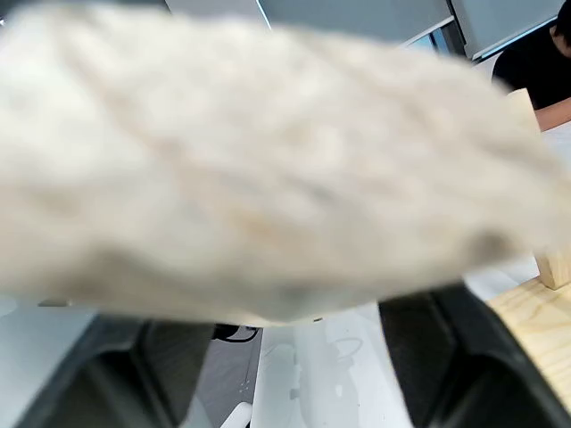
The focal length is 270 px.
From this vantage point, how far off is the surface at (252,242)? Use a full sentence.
The camera is separated from the surface at (252,242) by 0.061m.
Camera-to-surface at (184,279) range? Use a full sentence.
The distance from the camera to the surface at (184,279) is 0.060m.
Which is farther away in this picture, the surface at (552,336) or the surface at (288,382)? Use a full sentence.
Of the surface at (552,336) and the surface at (288,382), the one with the larger depth is the surface at (288,382).
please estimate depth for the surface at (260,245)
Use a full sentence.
The depth of the surface at (260,245) is 0.061m.
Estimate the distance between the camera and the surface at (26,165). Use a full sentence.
Judging by eye, the surface at (26,165) is 0.061m from the camera.
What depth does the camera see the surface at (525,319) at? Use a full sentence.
The picture puts the surface at (525,319) at a depth of 0.289m.
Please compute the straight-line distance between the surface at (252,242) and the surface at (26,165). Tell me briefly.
Straight-line distance, the surface at (252,242) to the surface at (26,165): 0.054m.
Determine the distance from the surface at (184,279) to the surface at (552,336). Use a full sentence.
A straight line from the surface at (184,279) to the surface at (552,336) would be 0.356m long.
